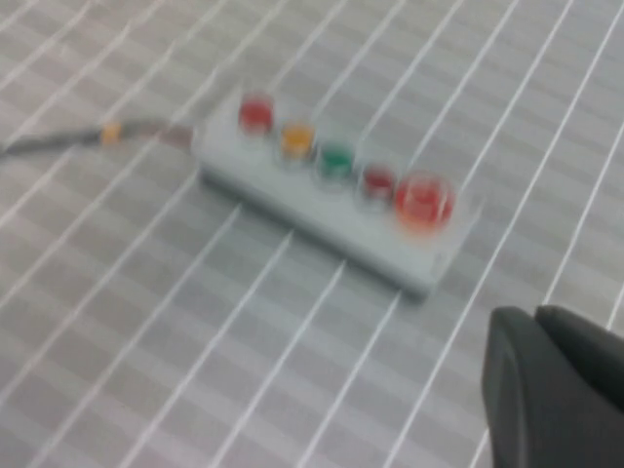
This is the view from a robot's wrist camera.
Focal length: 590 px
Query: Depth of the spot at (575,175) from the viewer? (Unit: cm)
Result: ~50.1 cm.
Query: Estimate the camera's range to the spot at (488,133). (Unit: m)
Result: ~0.518 m.
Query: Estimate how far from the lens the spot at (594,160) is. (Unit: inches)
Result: ~20.1 in.
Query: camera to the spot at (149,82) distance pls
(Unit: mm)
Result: ~524 mm.
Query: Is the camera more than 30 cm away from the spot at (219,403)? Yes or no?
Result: Yes.
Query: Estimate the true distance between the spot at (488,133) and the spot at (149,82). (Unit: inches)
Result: ~11.9 in.
